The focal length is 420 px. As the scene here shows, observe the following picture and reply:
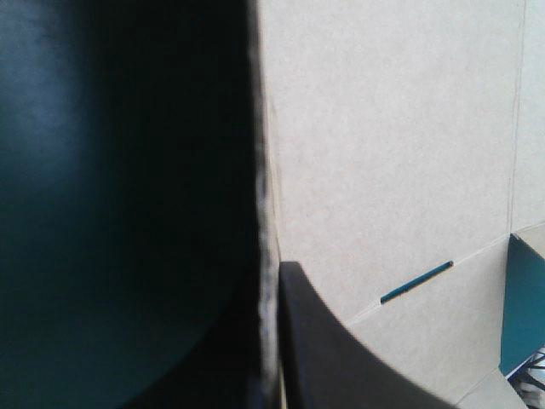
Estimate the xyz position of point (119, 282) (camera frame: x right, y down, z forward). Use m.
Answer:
(-0.048, 0.032, 0.137)

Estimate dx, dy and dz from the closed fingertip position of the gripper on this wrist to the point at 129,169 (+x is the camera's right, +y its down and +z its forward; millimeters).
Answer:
(-45, -36, 13)

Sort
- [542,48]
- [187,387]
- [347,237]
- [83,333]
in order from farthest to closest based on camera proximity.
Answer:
[542,48], [347,237], [83,333], [187,387]

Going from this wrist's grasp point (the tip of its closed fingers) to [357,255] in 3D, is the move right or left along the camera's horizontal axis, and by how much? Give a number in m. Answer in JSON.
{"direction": "right", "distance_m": 0.041}

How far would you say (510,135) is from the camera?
262mm

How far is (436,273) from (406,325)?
34 millimetres

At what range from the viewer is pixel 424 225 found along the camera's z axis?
228mm

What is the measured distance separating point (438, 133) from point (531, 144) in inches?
3.94

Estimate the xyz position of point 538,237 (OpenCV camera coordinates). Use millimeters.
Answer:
(179, 36, 283)

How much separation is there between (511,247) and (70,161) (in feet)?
0.899

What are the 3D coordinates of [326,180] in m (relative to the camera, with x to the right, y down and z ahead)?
(0.025, -0.001, 0.183)

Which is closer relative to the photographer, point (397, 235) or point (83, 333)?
point (83, 333)

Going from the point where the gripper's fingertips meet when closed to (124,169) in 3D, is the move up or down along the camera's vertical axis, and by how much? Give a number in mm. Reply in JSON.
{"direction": "up", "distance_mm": 36}

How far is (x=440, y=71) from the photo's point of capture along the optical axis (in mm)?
215

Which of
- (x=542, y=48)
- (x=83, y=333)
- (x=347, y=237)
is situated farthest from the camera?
(x=542, y=48)

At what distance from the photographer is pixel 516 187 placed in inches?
10.88

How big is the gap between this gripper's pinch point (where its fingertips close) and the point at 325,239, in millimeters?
73

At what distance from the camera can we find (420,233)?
0.227m

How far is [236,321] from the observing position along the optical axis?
0.086m

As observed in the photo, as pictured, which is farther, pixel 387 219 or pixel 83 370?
pixel 387 219

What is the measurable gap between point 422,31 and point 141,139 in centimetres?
14.6

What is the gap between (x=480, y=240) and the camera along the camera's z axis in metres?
0.262

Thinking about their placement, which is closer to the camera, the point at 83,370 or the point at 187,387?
the point at 187,387

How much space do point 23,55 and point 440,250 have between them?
219 mm

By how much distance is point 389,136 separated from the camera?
202 mm

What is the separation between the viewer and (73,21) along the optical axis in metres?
0.118
